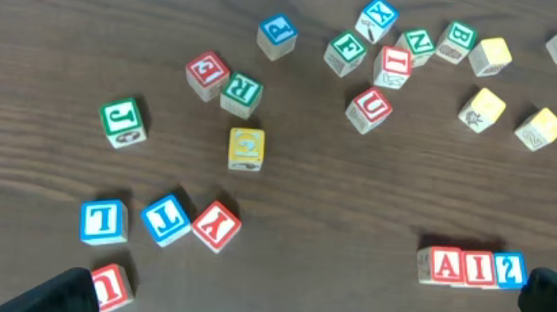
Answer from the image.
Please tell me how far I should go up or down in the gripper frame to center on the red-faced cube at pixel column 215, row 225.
0.151 m down
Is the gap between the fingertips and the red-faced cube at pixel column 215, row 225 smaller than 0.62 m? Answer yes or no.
yes
